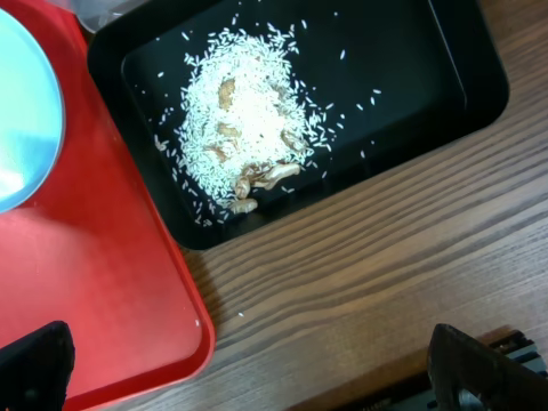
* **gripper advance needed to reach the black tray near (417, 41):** 244 mm
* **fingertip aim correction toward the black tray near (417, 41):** right: 129 mm, up: 68 mm
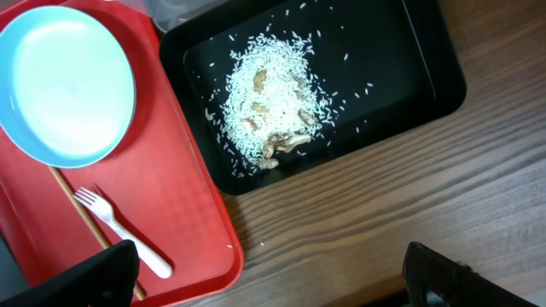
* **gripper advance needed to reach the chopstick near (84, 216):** 219 mm
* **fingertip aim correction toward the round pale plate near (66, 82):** left: 250 mm, up: 11 mm
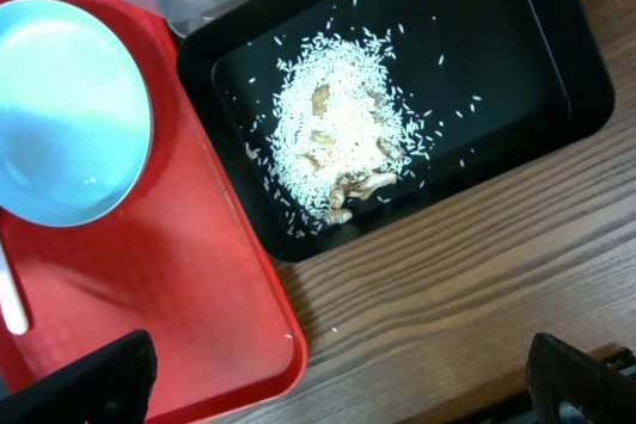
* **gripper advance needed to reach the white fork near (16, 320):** 218 mm
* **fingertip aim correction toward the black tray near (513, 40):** right: 128 mm, up: 66 mm
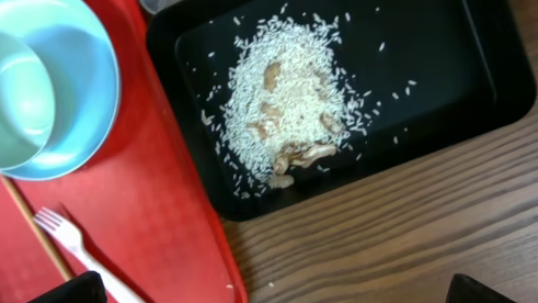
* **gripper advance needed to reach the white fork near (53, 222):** 229 mm
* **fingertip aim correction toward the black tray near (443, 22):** right: 140 mm, up: 53 mm
